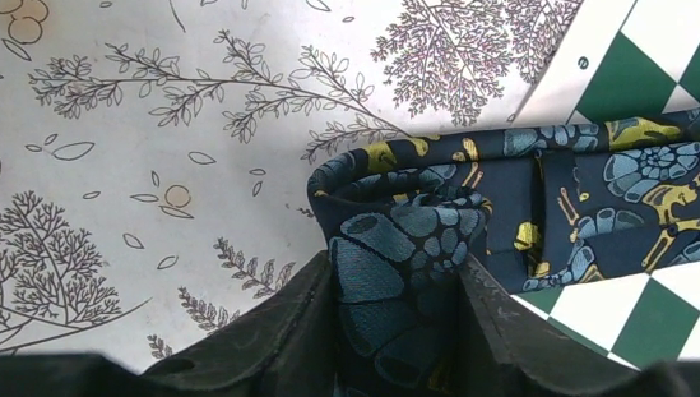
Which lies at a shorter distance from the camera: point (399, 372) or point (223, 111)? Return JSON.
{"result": "point (399, 372)"}
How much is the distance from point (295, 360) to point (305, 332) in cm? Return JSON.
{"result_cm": 0.8}
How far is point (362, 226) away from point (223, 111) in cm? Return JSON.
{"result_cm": 8.2}
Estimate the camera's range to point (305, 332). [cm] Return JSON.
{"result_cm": 9.5}
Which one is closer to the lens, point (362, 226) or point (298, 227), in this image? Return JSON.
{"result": "point (362, 226)"}
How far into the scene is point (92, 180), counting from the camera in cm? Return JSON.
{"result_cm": 17.3}
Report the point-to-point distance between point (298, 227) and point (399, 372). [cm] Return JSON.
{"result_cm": 7.9}
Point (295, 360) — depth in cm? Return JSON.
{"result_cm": 8.8}
